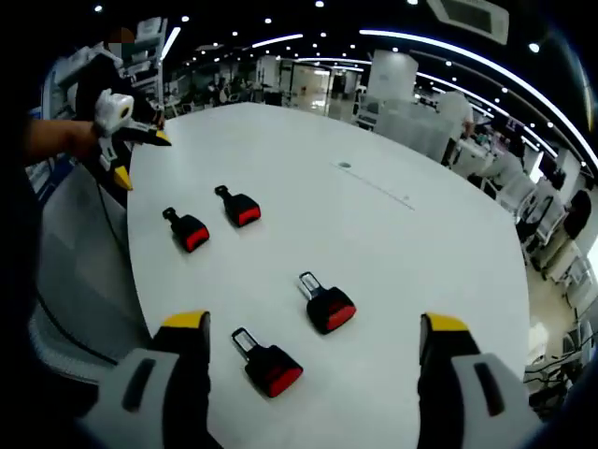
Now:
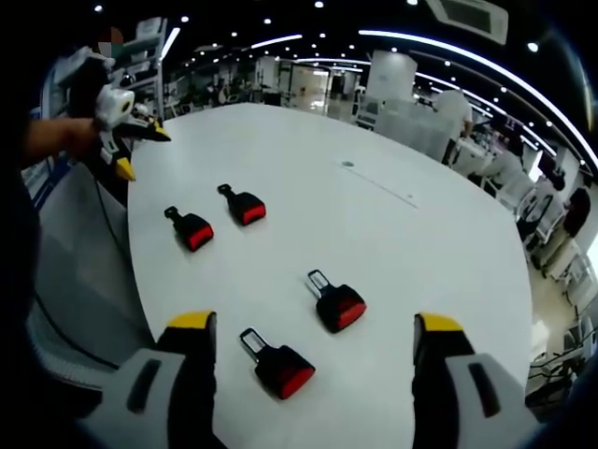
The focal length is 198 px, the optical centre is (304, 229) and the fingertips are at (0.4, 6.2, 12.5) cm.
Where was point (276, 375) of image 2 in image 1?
[264, 374]
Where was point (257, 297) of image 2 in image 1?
[250, 298]
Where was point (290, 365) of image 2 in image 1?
[278, 364]
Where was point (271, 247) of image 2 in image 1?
[265, 248]
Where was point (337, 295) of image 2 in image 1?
[327, 297]
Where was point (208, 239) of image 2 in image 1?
[204, 241]
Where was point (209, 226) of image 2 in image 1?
[205, 228]
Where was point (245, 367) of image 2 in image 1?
[237, 365]
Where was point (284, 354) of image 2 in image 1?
[273, 354]
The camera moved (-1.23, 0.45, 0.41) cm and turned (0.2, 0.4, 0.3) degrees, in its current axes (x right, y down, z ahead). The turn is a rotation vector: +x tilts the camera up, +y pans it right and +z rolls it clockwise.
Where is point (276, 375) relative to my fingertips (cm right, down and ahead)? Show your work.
In image 1: (264, 374)
Lens distortion: too large to triangulate
Depth ≈ 15.2 cm
Right of the camera ≈ -2.8 cm
Down from the camera ≈ 14.2 cm
From the fingertips = (right, down, depth) − fingertips = (-2.8, 14.2, 15.2) − (0.4, 6.2, 12.5) = (-3.2, 8.0, 2.7) cm
Between the fingers? no
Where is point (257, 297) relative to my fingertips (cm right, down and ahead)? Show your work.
In image 1: (250, 298)
Lens distortion: small
Corrected for the turn = (250, 298) rotated by (-0.2, -0.4, -0.3) degrees = (249, 299)
Shift in x = 249 − 257 = -8 px, too small to triangulate
Depth ≈ 24.0 cm
Right of the camera ≈ -6.1 cm
Down from the camera ≈ 8.9 cm
From the fingertips = (right, down, depth) − fingertips = (-6.1, 8.9, 24.0) − (0.4, 6.2, 12.5) = (-6.5, 2.7, 11.5) cm
Between the fingers? no
